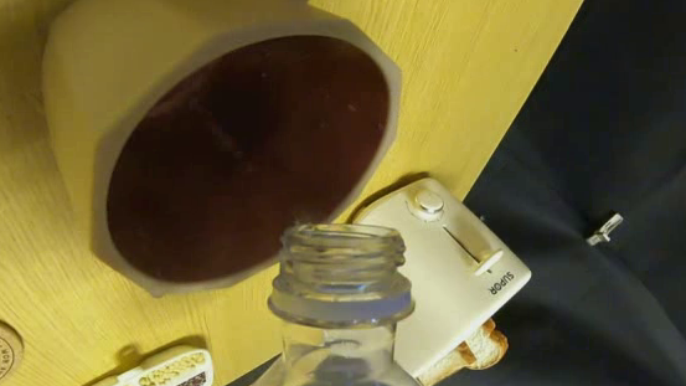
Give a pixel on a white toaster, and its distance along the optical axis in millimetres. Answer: (x=455, y=267), 334 mm
